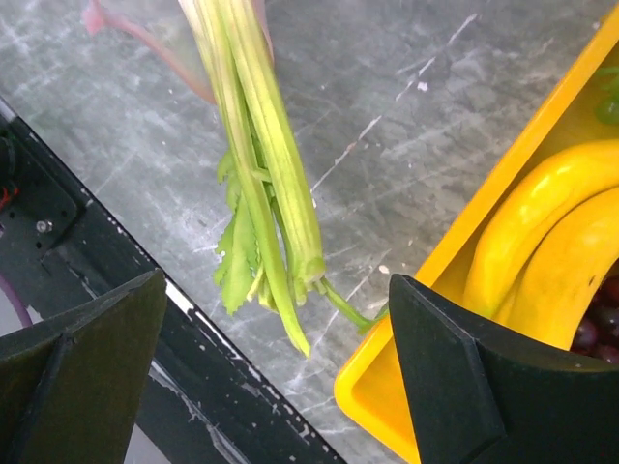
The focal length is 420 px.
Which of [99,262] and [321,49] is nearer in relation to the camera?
[321,49]

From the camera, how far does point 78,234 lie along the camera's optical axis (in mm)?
374

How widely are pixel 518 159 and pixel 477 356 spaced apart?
0.206m

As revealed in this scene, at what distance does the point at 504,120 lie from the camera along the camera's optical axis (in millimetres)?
311

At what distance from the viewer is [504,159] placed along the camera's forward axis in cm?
25.5

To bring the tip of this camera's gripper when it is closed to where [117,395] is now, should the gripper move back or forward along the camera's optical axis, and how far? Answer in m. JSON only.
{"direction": "back", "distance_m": 0.042}

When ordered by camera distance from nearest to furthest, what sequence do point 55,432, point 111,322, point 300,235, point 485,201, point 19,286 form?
1. point 55,432
2. point 111,322
3. point 300,235
4. point 485,201
5. point 19,286

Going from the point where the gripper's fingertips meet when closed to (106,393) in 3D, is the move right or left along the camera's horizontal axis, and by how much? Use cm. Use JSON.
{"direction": "left", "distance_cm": 3.8}

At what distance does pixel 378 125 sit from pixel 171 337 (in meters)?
0.249

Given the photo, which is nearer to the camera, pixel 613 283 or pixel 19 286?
pixel 613 283

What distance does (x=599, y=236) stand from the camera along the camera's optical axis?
238 millimetres

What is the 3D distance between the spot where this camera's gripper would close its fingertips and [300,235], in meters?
0.082

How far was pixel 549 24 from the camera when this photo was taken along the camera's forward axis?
0.995 feet

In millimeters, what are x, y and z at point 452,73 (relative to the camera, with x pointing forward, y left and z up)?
(316, -106, 118)

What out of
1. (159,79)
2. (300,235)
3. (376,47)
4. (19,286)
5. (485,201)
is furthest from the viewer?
(19,286)

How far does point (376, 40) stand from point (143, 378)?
29.5 centimetres

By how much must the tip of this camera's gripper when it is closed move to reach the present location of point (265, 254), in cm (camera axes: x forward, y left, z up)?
(8.5, 1.3, 0.5)

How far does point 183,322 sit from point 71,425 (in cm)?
28.5

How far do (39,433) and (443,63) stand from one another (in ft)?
1.078

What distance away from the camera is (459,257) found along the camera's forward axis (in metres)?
0.312

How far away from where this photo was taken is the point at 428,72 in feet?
1.046

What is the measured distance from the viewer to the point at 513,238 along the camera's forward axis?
25.6 cm

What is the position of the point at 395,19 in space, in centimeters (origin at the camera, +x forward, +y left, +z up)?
(32.2, -6.5, 16.3)

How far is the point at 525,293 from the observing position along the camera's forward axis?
25.7cm

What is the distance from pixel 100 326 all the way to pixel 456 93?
0.980 ft

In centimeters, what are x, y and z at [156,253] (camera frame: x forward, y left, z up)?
(36.3, 13.5, -1.9)

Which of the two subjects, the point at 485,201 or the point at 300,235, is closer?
the point at 300,235
